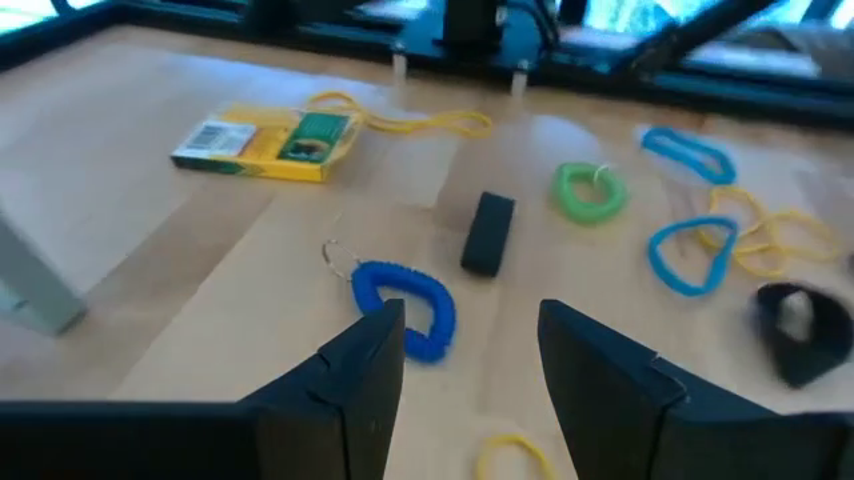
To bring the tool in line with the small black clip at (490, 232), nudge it right.
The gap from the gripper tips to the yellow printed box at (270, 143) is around 227 mm.
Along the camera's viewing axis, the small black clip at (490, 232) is 229 mm out.
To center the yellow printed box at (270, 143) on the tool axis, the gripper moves 117 mm left and 21 mm up.
